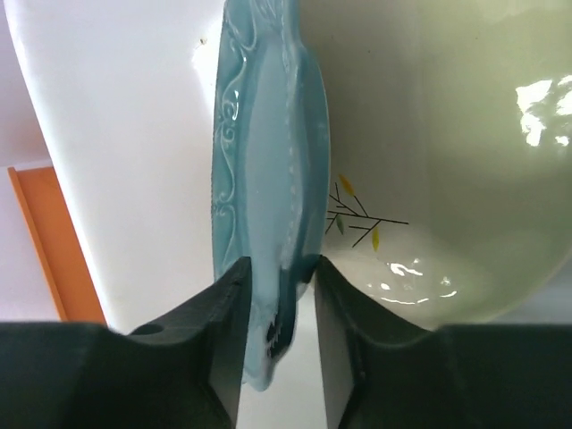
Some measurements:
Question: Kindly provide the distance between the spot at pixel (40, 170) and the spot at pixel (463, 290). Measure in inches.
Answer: Straight line: 27.0 inches.

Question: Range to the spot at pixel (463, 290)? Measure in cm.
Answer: 15.6 centimetres or so.

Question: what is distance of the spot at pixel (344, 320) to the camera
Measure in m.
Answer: 0.081 metres from the camera.

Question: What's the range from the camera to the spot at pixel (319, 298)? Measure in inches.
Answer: It's about 4.4 inches away.

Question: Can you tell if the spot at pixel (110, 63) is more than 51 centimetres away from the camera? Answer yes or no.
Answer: No.

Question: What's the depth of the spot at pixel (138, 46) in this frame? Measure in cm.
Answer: About 26.5 centimetres from the camera.

